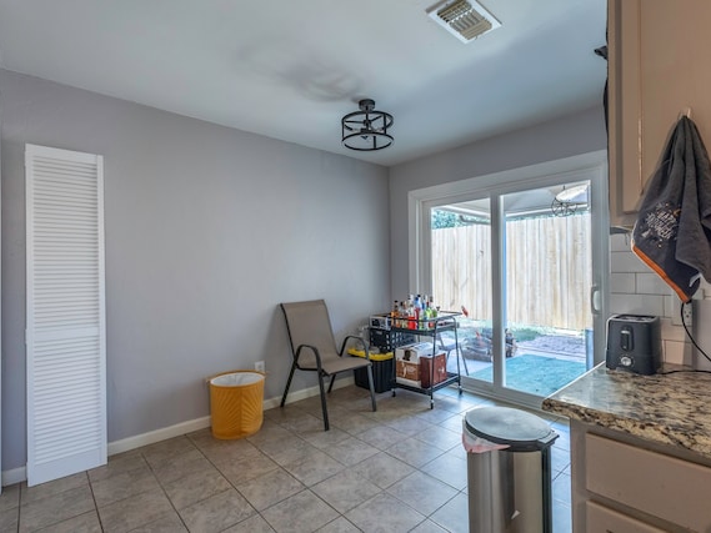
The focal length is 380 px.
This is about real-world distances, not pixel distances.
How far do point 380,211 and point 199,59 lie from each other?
2501 mm

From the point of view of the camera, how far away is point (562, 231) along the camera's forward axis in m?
3.13

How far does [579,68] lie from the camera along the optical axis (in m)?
2.26

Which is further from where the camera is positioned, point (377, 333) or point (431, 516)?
point (377, 333)

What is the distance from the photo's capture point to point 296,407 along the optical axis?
3310mm

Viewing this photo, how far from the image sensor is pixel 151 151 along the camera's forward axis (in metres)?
2.71

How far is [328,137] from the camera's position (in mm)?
3381

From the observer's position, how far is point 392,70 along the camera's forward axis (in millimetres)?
2277

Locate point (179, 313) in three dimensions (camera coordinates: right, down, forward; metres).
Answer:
(-1.32, 0.36, 2.82)

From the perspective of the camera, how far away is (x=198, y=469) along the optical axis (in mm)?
2320

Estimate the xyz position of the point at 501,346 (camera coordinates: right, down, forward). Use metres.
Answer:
(1.34, 0.73, 3.44)

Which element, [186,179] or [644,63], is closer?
[644,63]

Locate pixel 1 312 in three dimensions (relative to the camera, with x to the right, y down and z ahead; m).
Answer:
(-2.02, 0.26, 2.15)

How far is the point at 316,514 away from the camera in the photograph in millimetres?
1894

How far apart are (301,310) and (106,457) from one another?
67.9 inches

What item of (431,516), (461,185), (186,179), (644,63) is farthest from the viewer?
(461,185)

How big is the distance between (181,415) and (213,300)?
0.88 m

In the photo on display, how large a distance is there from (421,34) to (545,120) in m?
1.62

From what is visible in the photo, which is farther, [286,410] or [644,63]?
[286,410]

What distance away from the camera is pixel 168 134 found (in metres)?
2.78

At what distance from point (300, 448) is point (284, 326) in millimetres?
1134

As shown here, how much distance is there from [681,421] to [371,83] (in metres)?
2.28

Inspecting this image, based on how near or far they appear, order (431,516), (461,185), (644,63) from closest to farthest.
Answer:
(644,63) < (431,516) < (461,185)
